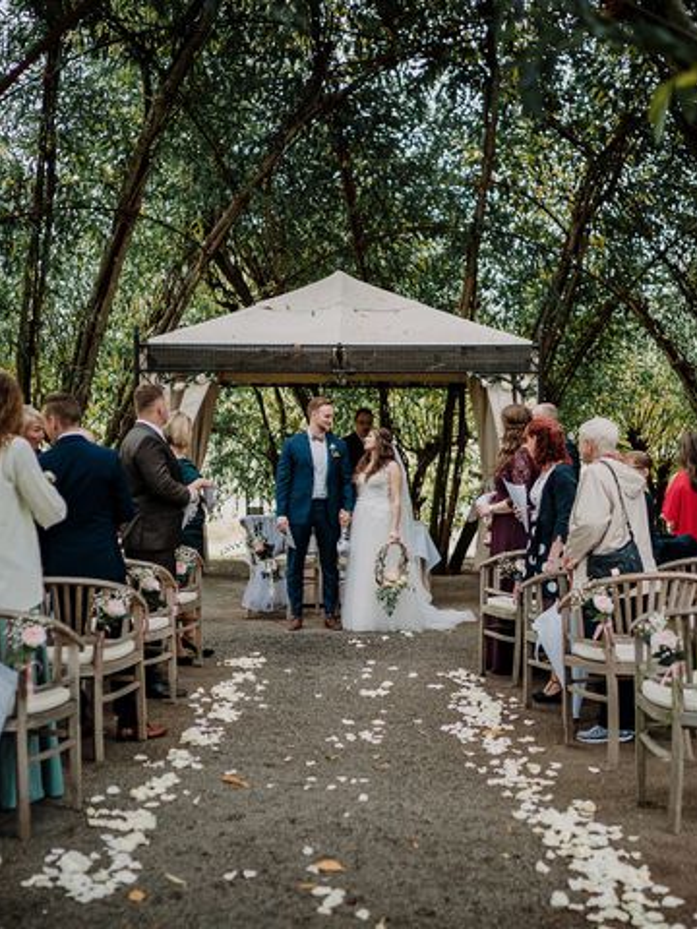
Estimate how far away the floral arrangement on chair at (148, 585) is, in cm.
568.4
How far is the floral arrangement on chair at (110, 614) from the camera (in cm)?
482.0
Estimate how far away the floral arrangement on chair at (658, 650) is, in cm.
412.5
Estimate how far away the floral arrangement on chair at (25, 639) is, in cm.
387.7
